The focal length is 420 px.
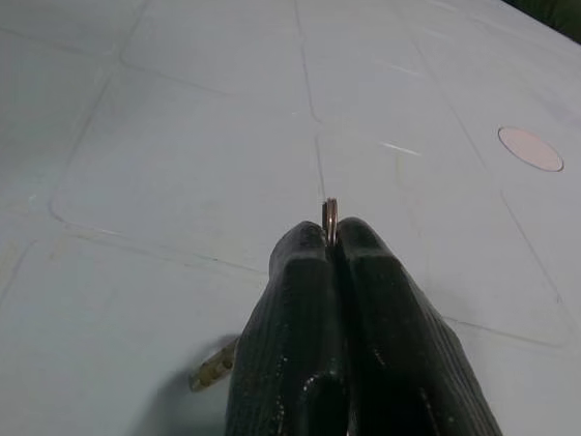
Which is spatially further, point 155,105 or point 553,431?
point 155,105

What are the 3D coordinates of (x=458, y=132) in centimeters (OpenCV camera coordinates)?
(11.0, -5.6, 27.5)

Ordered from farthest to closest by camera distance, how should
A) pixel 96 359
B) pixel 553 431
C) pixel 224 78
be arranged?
pixel 224 78 > pixel 553 431 > pixel 96 359

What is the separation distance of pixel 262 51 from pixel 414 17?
0.241 meters

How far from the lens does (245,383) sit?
6.0cm

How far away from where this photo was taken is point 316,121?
230mm

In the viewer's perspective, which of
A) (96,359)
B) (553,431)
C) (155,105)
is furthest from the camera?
(155,105)

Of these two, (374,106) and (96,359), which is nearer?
(96,359)

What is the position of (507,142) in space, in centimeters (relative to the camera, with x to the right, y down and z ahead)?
(15.0, -5.2, 28.8)

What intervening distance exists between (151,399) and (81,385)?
0.059ft

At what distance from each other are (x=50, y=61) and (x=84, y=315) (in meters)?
0.140

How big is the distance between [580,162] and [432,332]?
1.017 feet

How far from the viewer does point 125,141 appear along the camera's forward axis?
0.174 metres

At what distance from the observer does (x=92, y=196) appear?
149mm

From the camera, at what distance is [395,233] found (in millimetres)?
185

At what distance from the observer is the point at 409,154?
235 millimetres

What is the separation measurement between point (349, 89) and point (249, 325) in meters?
0.226

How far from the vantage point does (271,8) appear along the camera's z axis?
1.069 feet

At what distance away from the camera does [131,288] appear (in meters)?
0.129

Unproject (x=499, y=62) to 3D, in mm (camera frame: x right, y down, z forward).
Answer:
(208, -154, 415)

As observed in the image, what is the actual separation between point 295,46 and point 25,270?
9.03 inches

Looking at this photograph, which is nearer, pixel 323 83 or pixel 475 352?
pixel 475 352

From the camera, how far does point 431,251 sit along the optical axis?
184 millimetres
